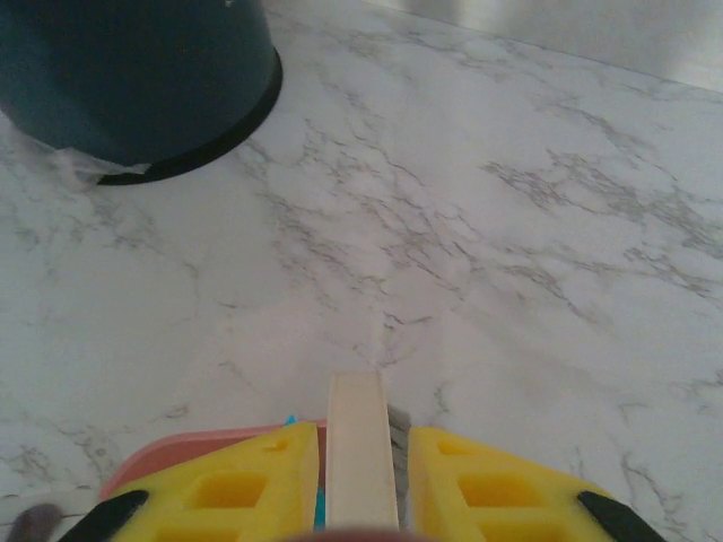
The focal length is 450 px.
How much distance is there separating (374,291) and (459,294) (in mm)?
55

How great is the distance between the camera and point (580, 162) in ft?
1.115

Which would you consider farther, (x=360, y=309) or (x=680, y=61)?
(x=680, y=61)

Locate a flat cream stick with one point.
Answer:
(359,424)

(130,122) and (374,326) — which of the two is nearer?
(374,326)

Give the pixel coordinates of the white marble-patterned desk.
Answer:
(486,226)

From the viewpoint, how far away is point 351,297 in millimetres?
289

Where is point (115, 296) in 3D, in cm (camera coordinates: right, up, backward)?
(-16.5, -1.5, -29.7)

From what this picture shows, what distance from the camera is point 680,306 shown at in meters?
0.275

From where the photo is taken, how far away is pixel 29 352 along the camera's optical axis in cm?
27.8

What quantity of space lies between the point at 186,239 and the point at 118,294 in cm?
5.8

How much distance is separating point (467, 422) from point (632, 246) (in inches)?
6.65

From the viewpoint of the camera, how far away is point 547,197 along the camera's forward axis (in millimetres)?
323

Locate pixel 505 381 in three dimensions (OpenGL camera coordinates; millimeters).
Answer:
(83, -61, -256)

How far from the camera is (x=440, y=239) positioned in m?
0.308

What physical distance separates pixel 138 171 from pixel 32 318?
0.414ft

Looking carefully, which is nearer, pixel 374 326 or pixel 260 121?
pixel 374 326

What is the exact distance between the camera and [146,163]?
0.336 metres

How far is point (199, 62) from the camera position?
30.4 cm
